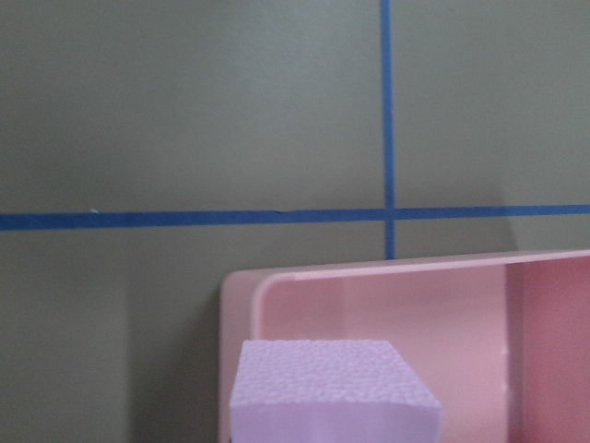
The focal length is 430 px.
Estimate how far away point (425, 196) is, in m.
0.375
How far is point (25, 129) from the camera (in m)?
0.256
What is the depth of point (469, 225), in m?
0.396
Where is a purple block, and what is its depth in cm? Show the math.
Location: (301, 391)
Edges: (232, 391), (428, 391)
Size in pixels = 428 - 232 = 196 px
Physical size ≈ 5.0 cm
Depth = focal length · physical size / size in pixels = 430 · 5.0 / 196 = 11.0 cm
